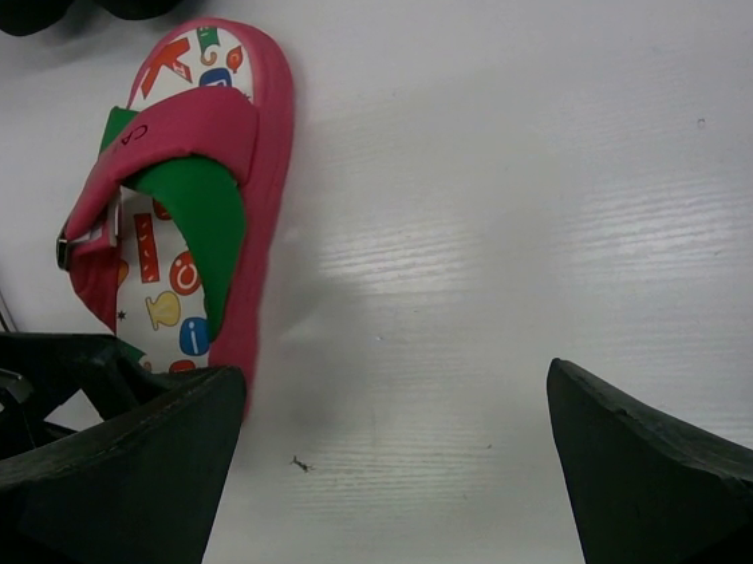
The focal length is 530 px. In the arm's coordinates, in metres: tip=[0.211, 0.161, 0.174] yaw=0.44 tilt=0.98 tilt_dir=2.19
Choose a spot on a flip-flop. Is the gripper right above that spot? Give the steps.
Flip-flop: at (164, 244)
Going straight down, the gripper lands at: (476, 362)
Gap right in the image ≈ -0.177 m
Gap up in the image ≈ 0.071 m
Image right, in the arm's axes = (cos(yaw), sin(yaw)) = (cos(0.44), sin(0.44)) = (0.905, 0.426)
Image up, in the arm's axes = (-sin(yaw), cos(yaw)) = (-0.426, 0.905)
Move = gap right × image right + gap up × image up = -0.177 × (0.905, 0.426) + 0.071 × (-0.426, 0.905) = (-0.190, -0.011) m
Target = tip + move = (0.211, 0.161) + (-0.190, -0.011) = (0.021, 0.150) m
Distance to move = √((-0.190)² + (-0.011)²) = 0.190 m
Lined up (within 0.02 m)? 0.190 ≥ 0.02, so no
